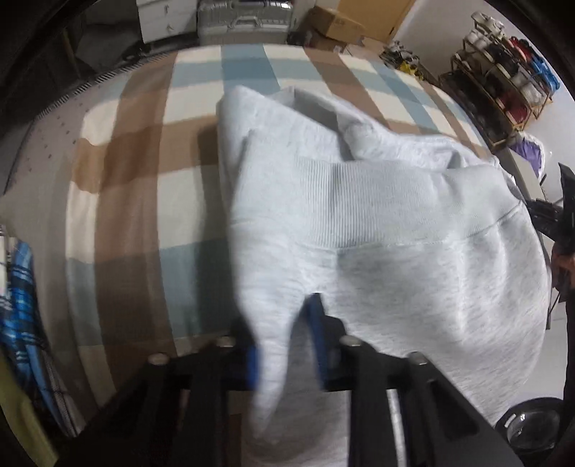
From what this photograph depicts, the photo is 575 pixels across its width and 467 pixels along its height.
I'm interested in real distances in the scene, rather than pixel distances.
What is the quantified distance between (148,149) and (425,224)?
0.235 metres

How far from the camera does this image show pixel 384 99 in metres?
0.246

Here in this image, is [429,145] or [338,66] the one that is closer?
[429,145]

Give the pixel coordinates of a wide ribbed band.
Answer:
(359, 201)

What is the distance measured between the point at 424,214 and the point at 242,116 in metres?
0.148

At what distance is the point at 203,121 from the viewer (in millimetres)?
174

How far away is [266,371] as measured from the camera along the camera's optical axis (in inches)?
3.62

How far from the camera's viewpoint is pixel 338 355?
0.079 meters

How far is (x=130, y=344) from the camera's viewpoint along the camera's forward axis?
11.4 centimetres

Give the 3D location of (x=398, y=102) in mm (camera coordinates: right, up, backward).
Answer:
(170, 218, -253)

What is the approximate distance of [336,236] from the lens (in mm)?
141

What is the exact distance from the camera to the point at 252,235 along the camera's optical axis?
4.35 inches

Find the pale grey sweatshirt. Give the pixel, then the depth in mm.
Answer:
[377, 223], 138 mm

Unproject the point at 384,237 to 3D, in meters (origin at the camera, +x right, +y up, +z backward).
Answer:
(0.065, 0.006, -0.138)

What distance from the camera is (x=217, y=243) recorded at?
148mm

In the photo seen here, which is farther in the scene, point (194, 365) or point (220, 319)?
point (220, 319)

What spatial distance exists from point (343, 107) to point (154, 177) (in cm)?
16.5

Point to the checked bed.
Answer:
(137, 151)

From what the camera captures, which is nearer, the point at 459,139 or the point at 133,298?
the point at 133,298

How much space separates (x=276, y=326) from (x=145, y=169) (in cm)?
16.0
